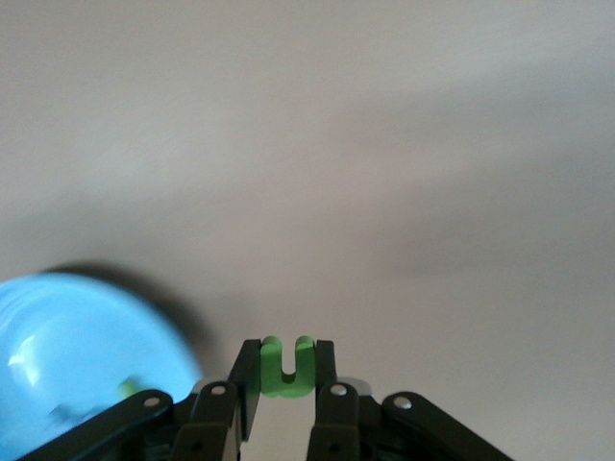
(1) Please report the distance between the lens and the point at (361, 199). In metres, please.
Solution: 0.254 metres from the camera.
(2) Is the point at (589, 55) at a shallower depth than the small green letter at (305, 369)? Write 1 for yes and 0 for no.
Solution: 0
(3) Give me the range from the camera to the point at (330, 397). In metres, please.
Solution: About 0.114 metres.
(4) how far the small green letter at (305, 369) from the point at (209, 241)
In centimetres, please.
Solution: Estimated: 14.5 centimetres.
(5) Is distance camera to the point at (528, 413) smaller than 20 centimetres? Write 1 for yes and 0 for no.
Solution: 0
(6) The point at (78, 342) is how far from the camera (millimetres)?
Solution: The camera is 286 millimetres from the point at (78, 342).
